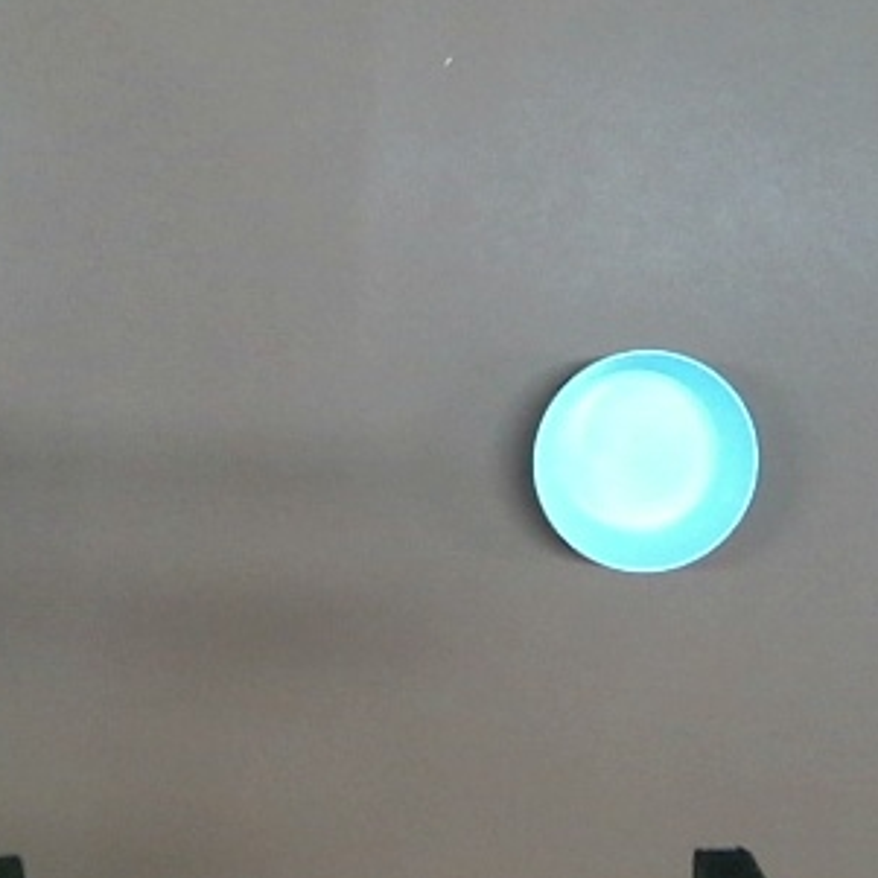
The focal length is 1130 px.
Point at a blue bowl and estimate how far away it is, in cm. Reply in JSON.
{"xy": [651, 468], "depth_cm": 62.7}
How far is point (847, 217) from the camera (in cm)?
61.8
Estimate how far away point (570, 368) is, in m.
0.635
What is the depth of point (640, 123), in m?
0.614
